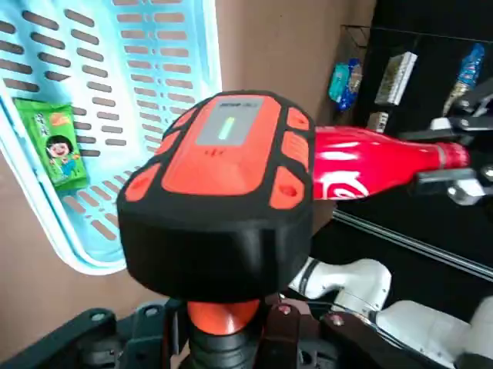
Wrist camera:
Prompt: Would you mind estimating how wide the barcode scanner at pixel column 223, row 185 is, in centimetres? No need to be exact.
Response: 6 centimetres.

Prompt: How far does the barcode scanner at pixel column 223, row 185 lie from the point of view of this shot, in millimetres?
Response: 87 millimetres.

